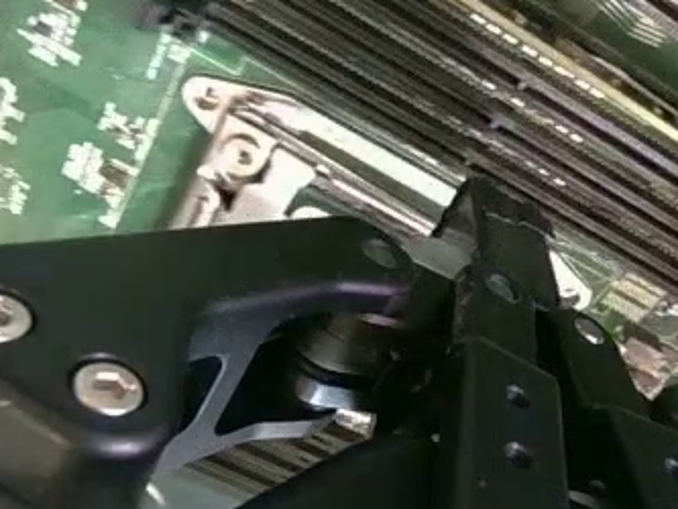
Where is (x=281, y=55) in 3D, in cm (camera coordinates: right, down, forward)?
(-1.1, -4.0, 16.5)

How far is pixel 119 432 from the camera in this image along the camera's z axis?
0.068 meters

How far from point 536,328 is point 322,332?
3.4 cm

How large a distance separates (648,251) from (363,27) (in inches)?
3.12

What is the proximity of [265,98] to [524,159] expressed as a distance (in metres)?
0.056

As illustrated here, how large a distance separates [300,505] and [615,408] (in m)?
0.043

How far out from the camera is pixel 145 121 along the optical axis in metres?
0.182

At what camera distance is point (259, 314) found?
93 mm

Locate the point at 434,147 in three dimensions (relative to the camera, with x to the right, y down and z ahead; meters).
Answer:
(0.020, -0.022, 0.170)

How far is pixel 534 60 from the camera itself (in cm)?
15.6

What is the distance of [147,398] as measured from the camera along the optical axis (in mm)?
72

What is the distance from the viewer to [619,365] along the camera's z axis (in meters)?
0.112

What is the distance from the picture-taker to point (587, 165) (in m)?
0.165

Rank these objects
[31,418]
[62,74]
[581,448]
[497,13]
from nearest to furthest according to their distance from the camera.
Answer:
[31,418]
[581,448]
[497,13]
[62,74]

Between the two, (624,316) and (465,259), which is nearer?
(465,259)

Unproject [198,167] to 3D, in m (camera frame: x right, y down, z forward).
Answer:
(-0.031, -0.019, 0.185)

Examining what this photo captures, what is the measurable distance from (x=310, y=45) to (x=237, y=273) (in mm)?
82

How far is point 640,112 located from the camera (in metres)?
0.157

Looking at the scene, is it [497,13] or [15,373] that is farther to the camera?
[497,13]

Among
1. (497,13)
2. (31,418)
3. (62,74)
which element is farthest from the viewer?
(62,74)

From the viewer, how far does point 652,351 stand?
0.187m

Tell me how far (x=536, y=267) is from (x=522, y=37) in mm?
49
